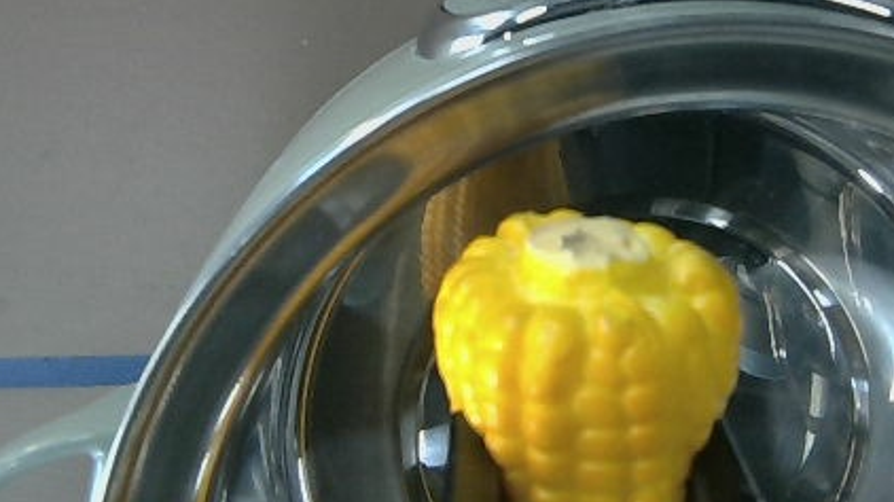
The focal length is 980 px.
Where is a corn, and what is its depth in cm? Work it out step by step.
Position in the image: (589, 333)
Edge pixels: (467, 417), (717, 417)
Size in pixels = 717 − 467 = 250 px
Actual size ≈ 3.6 cm
Distance = focal length × actual size ÷ size in pixels = 980 × 3.6 ÷ 250 = 14.1 cm
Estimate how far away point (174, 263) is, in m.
0.308
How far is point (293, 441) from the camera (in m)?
0.253
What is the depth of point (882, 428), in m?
0.278
